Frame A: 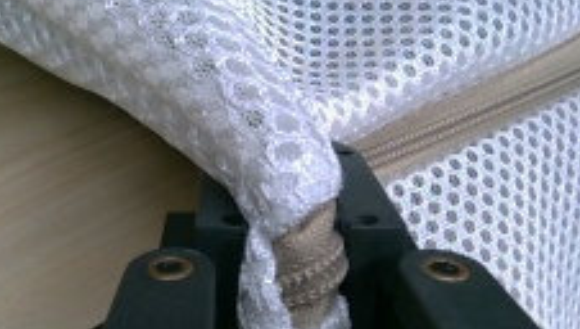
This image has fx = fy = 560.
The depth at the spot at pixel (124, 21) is ten centimetres.
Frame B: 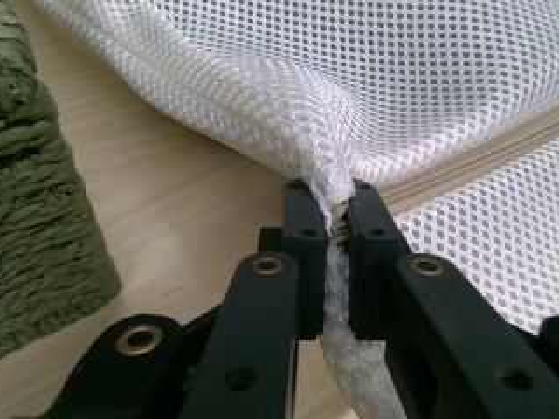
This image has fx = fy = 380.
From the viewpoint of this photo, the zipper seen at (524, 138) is seventeen centimetres away.
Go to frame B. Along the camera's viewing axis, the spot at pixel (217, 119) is fourteen centimetres out.
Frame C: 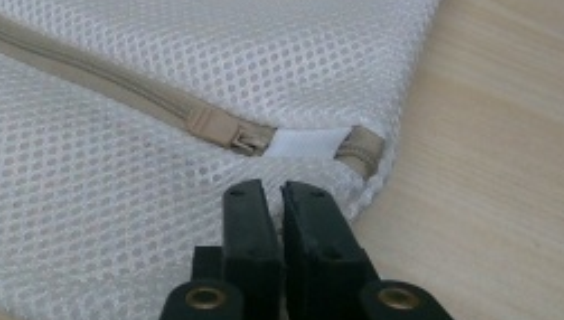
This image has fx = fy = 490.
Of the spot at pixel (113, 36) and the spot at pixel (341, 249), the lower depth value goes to the spot at pixel (341, 249).
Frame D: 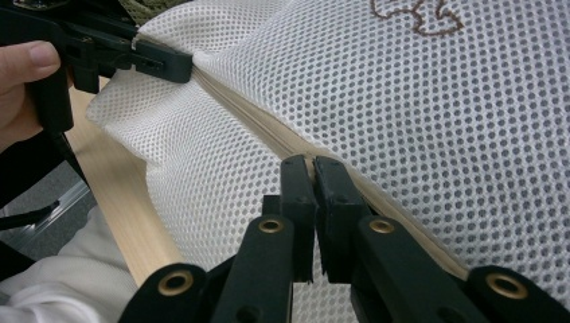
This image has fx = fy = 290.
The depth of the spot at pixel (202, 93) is twenty centimetres.
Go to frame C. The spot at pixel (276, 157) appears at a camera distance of fifteen centimetres.
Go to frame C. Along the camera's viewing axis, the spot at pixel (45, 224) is thirteen centimetres out.
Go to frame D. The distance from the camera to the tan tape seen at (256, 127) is seventeen centimetres.
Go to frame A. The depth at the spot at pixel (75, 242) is seventeen centimetres.
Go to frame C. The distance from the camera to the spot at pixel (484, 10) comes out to twenty-two centimetres.
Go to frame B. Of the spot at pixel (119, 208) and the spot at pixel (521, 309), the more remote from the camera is the spot at pixel (119, 208).
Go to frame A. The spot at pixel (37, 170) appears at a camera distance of eighteen centimetres.
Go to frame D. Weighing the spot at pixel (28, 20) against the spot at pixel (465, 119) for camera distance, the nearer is the spot at pixel (465, 119).
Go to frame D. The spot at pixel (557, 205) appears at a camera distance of nine centimetres.
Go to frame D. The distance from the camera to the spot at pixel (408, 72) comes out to twelve centimetres.
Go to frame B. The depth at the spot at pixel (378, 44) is nineteen centimetres.
